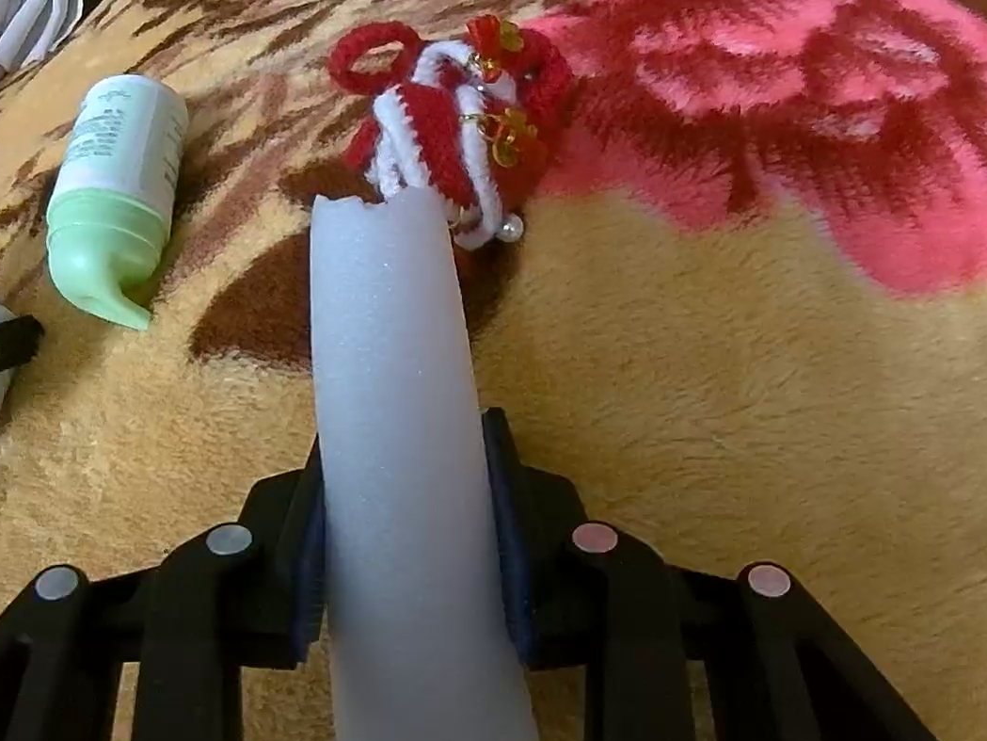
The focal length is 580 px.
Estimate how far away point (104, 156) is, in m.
0.18
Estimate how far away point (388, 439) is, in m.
0.10
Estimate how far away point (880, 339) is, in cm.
10.1
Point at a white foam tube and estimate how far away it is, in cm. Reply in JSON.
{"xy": [427, 677], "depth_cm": 7.5}
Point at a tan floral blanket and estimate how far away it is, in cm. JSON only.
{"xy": [824, 303], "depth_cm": 11.0}
